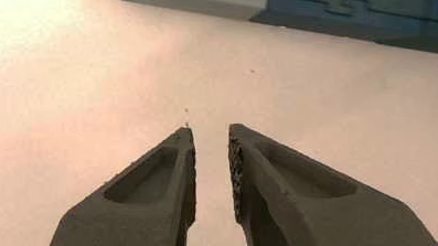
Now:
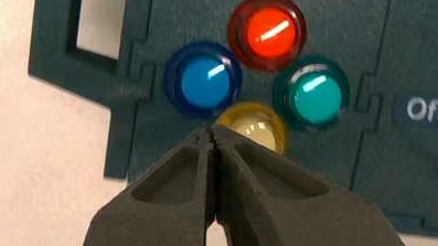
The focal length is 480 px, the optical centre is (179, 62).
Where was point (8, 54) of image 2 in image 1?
out of view
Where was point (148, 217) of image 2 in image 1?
on the gripper
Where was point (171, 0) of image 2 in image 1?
out of view
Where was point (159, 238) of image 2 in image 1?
on the gripper
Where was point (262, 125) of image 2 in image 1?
out of view
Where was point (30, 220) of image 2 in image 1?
[36, 62]
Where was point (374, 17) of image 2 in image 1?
out of view
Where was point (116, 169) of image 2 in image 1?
out of view
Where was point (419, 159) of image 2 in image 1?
out of view
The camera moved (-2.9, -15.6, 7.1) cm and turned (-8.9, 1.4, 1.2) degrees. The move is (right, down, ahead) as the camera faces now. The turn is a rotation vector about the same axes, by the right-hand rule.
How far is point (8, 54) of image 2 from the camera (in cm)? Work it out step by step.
In image 1: out of view, so can't triangulate
Depth by eye ≈ 28.5 cm
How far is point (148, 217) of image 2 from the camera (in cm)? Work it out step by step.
In image 1: it moves with the camera, so can't triangulate
Depth by eye ≈ 8.1 cm
